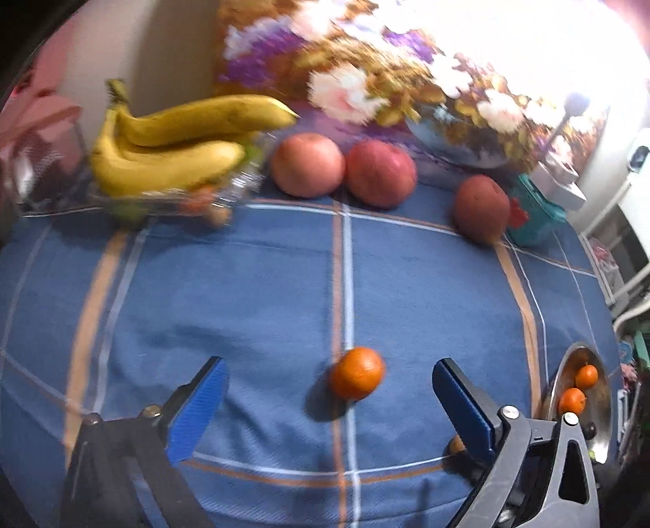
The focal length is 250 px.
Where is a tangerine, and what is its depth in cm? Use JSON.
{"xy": [357, 375], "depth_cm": 14.1}
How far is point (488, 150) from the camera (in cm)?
25.5
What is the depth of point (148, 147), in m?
0.171
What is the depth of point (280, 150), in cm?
21.3
